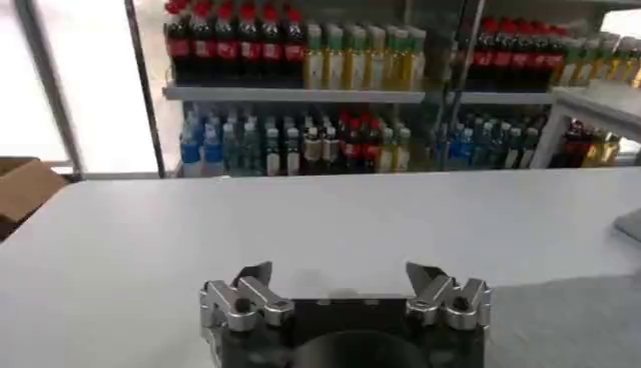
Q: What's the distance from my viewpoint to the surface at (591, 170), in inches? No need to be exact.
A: 20in
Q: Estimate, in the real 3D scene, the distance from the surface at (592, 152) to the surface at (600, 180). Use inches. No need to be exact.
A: 49in
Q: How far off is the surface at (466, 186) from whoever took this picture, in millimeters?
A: 434mm
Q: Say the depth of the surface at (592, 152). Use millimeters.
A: 1436mm
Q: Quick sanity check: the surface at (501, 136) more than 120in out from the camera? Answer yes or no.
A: no
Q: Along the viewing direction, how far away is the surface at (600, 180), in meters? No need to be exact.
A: 0.47m
